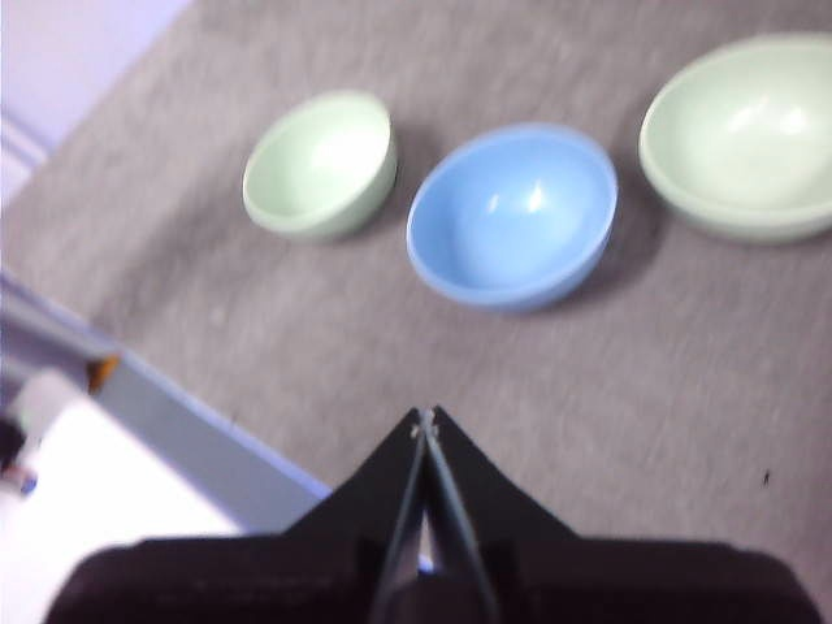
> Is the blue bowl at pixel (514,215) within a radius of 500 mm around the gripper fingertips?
yes
